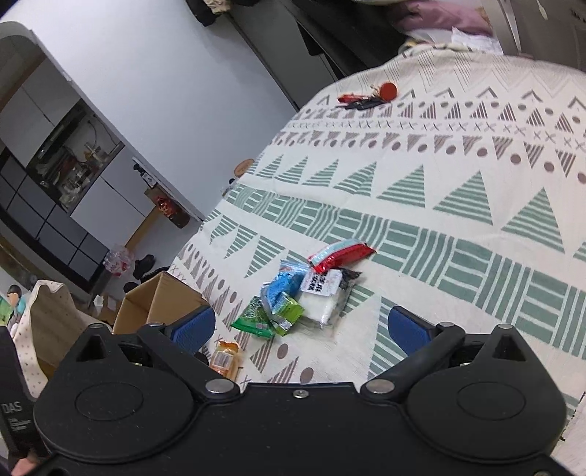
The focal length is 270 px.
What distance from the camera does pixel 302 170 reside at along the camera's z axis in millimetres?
497

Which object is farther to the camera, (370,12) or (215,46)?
(215,46)

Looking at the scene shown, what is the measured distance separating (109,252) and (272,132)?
70.35 inches

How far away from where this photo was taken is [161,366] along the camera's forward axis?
0.215 feet

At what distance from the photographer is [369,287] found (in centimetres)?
27.0

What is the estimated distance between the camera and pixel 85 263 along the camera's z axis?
95.31 inches

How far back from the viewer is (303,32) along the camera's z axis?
0.761 metres

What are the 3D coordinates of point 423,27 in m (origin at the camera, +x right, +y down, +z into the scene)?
(0.331, -0.576, 0.513)

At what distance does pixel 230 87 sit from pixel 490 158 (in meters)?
1.519

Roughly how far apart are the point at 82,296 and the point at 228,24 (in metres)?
3.002

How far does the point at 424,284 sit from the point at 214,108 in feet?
4.960

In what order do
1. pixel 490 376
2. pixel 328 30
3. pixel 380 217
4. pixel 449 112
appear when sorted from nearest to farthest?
pixel 490 376
pixel 380 217
pixel 449 112
pixel 328 30

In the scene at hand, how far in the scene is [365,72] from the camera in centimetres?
55.8

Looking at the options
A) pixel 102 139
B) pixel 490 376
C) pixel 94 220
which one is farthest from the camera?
pixel 102 139

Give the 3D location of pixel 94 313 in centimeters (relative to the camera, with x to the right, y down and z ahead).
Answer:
(-152.0, 53.7, 154.1)

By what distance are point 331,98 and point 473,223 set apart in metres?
0.533

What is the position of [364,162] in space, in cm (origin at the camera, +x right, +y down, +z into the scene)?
(9.9, -12.1, 40.4)

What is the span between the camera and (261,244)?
43.2 centimetres

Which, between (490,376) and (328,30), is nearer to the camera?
(490,376)

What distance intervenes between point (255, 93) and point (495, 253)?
164.7cm

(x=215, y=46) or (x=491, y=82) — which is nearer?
(x=491, y=82)

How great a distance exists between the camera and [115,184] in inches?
82.04

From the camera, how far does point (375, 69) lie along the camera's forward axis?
0.535 meters
